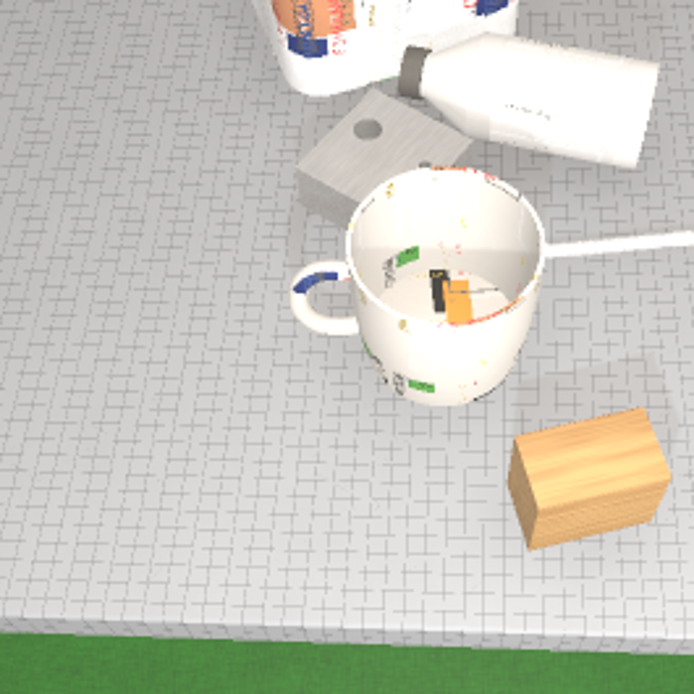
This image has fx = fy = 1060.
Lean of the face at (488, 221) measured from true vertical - 2 deg
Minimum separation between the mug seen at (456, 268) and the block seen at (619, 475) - 1.8in
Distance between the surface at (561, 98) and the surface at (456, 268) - 4.4in
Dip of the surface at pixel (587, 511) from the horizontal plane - 90 deg
